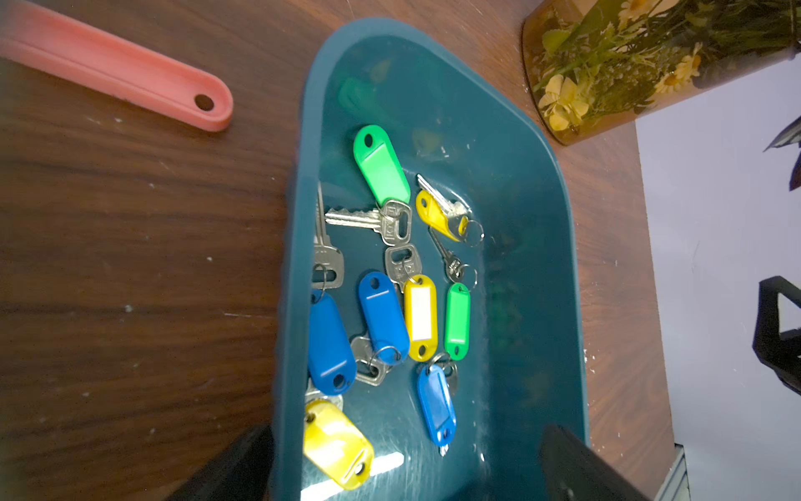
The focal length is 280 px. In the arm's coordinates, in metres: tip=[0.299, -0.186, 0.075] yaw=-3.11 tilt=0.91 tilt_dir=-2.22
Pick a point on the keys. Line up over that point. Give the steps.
Keys: at (390, 312)
Spot straight below the gripper: (336, 401)
Gap right in the image ~ 0.030 m
Gap up in the image ~ 0.039 m
Image right, in the arm's axes = (cos(yaw), sin(yaw)) = (cos(-3.11), sin(-3.11)) = (-1.000, -0.032)
Image up, in the arm's axes = (-sin(yaw), cos(yaw)) = (0.032, -1.000)
Move = gap right * image right + gap up * image up = 0.030 * (-1.000, -0.032) + 0.039 * (0.032, -1.000) = (-0.029, -0.040) m
Target = tip + move = (0.299, -0.186) + (-0.029, -0.040) = (0.270, -0.226) m
Length of the move = sqrt((-0.029)**2 + (-0.040)**2) = 0.049 m
Lined up before the move (within 0.02 m)? 0.049 >= 0.02, so no
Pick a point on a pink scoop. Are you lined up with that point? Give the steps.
Pink scoop: at (117, 65)
Spot straight below the gripper: (336, 401)
Gap right in the image ~ -0.089 m
Gap up in the image ~ 0.119 m
Image right, in the arm's axes = (cos(yaw), sin(yaw)) = (cos(-3.11), sin(-3.11)) = (-1.000, -0.032)
Image up, in the arm's axes = (-sin(yaw), cos(yaw)) = (0.032, -1.000)
Move = gap right * image right + gap up * image up = -0.089 * (-1.000, -0.032) + 0.119 * (0.032, -1.000) = (0.093, -0.116) m
Target = tip + move = (0.299, -0.186) + (0.093, -0.116) = (0.392, -0.302) m
Length of the move = sqrt(0.093**2 + (-0.116)**2) = 0.149 m
Lined up (within 0.02 m)? 0.149 >= 0.02, so no
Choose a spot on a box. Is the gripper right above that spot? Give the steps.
Box: at (511, 195)
Spot straight below the gripper: (336, 401)
Gap right in the image ~ 0.105 m
Gap up in the image ~ 0.113 m
Image right, in the arm's axes = (cos(yaw), sin(yaw)) = (cos(-3.11), sin(-3.11)) = (-1.000, -0.032)
Image up, in the arm's axes = (-sin(yaw), cos(yaw)) = (0.032, -1.000)
Move = gap right * image right + gap up * image up = 0.105 * (-1.000, -0.032) + 0.113 * (0.032, -1.000) = (-0.101, -0.116) m
Target = tip + move = (0.299, -0.186) + (-0.101, -0.116) = (0.198, -0.302) m
Length of the move = sqrt((-0.101)**2 + (-0.116)**2) = 0.154 m
Lined up (within 0.02 m)? 0.154 >= 0.02, so no
